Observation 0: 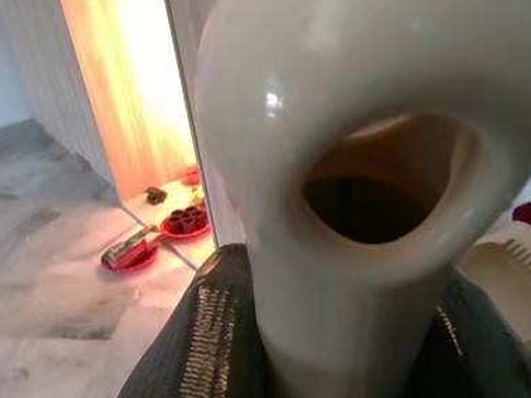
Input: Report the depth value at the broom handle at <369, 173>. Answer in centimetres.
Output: 6.6 centimeters
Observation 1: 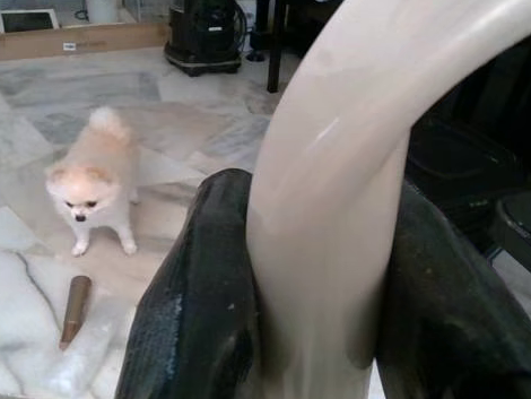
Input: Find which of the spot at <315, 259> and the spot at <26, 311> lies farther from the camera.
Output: the spot at <26, 311>
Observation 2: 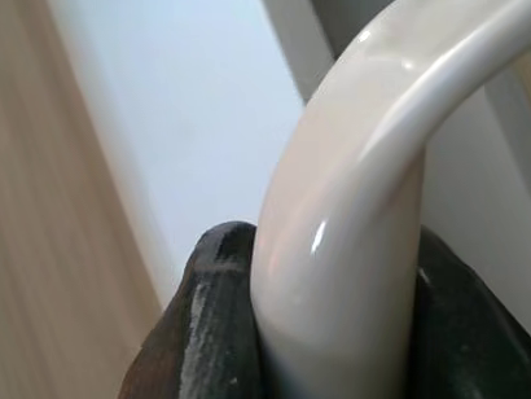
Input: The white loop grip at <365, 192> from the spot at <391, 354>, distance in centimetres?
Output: 2.1 centimeters
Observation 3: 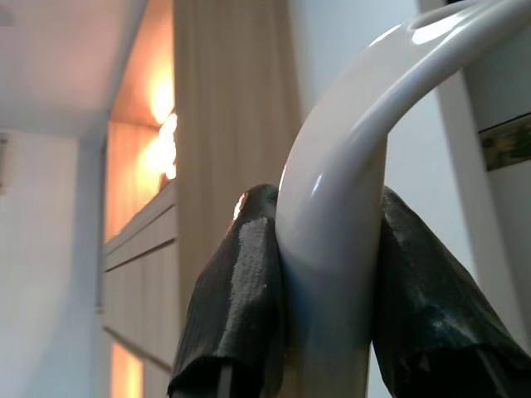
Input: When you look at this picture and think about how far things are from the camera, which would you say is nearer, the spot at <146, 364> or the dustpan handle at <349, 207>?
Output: the dustpan handle at <349, 207>
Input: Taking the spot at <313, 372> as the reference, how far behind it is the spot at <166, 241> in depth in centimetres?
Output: 82.1 centimeters
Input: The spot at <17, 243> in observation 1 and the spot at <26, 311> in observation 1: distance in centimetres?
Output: 20.1 centimeters
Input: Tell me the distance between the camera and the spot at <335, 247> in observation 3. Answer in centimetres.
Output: 6.0 centimeters
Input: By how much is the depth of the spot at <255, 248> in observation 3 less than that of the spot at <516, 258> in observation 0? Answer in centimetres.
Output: 45.9 centimeters
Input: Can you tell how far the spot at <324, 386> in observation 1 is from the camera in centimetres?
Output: 7.4 centimeters
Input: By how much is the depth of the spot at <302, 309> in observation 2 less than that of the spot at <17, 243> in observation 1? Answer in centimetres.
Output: 94.7 centimeters
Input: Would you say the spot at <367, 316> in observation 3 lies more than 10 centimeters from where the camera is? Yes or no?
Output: no
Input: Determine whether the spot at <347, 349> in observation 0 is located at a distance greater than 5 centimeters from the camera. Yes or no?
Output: yes
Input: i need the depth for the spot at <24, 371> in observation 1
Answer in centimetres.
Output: 78.5 centimeters
